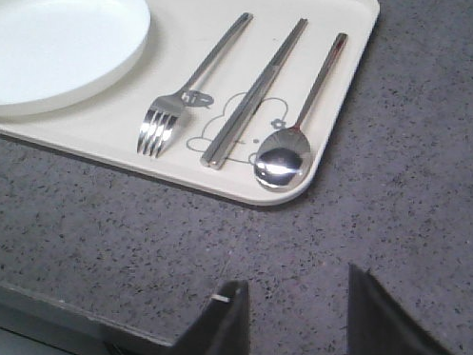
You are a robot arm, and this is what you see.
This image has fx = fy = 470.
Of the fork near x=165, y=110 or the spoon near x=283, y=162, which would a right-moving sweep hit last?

the spoon

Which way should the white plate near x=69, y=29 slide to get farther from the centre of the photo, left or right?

left

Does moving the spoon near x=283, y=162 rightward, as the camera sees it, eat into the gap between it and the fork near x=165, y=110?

no

